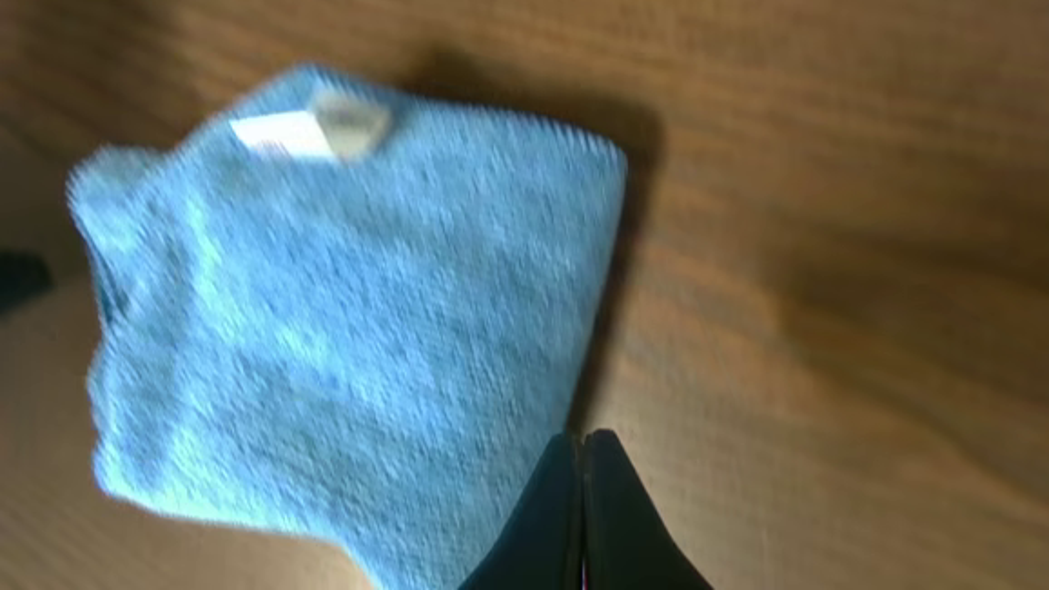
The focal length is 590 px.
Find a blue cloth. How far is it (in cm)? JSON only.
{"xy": [349, 305], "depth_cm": 14.1}
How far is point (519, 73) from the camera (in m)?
0.179
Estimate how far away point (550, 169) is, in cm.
14.3
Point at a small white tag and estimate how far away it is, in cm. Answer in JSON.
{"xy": [333, 133], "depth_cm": 14.1}
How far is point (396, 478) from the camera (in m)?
0.138
